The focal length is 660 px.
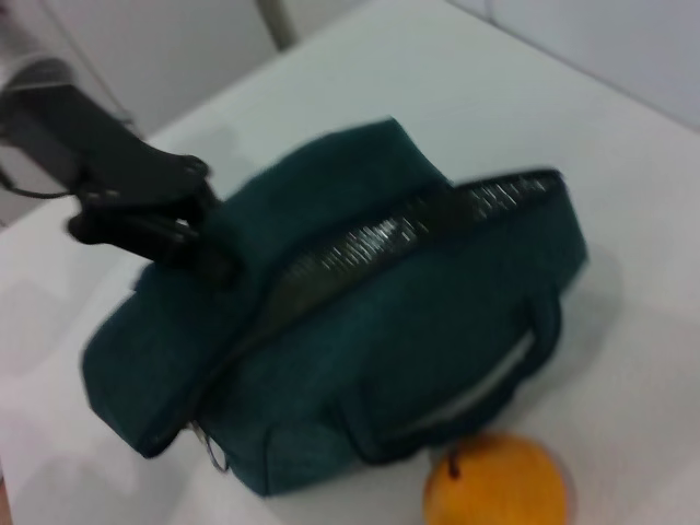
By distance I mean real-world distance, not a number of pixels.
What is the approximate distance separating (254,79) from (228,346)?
521mm

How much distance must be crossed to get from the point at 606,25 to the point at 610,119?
0.076m

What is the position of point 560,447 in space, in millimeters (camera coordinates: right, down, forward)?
(129, 117, 423)

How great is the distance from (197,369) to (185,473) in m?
0.174

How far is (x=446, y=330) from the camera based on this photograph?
0.376 meters

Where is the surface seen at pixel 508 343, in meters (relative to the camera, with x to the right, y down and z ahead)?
(0.095, 0.051, 0.420)

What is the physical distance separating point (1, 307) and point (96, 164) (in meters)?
0.363

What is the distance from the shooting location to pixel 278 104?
0.751 meters

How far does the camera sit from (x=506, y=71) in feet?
2.188

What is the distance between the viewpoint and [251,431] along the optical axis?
37.1cm

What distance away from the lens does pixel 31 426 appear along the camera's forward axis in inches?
22.12

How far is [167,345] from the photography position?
14.17 inches

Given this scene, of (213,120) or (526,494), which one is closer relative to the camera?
(526,494)

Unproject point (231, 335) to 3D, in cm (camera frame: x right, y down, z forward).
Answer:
(-6.7, 3.8, 35.1)

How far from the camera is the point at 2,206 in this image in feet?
3.466

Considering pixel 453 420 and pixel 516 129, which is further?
pixel 516 129

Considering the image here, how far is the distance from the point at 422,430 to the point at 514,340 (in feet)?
0.269

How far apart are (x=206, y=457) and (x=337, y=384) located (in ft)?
0.632

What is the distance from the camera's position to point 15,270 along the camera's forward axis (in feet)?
2.278

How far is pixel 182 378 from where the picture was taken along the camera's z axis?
355 mm

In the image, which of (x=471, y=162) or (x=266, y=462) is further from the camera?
(x=471, y=162)
